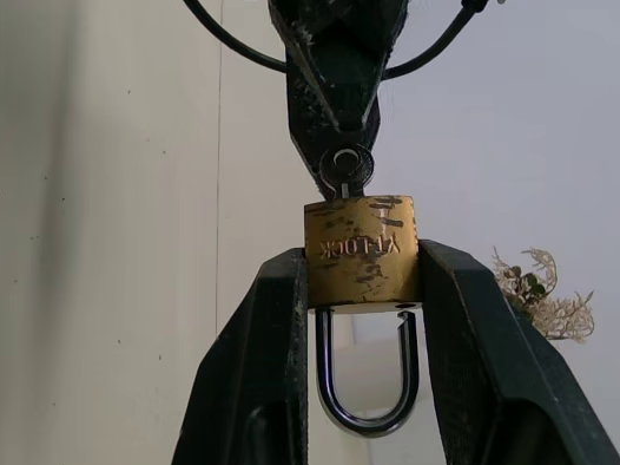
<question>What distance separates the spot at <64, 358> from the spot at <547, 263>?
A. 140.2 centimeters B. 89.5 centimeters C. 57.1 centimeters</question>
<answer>C</answer>
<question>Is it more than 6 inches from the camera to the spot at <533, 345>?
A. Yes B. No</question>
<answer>B</answer>
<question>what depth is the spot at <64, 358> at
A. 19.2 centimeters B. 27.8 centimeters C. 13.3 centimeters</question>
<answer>A</answer>
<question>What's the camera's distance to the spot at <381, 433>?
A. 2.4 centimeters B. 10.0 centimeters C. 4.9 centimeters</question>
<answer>B</answer>
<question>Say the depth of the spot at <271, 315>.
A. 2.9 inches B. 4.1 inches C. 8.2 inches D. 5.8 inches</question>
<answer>A</answer>
